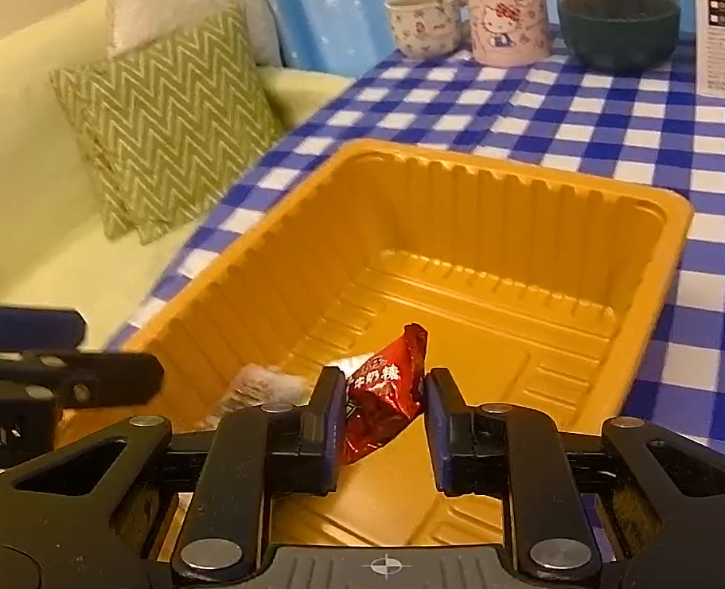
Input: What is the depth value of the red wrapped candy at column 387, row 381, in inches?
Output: 5.5 in
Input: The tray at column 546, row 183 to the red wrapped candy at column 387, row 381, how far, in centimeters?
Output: 19.6 cm
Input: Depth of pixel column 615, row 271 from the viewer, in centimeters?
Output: 29.4 cm
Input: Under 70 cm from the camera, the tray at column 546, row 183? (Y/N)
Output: Y
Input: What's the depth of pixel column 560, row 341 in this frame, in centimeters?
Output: 30.0 cm
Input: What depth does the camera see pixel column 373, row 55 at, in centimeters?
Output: 119.9 cm
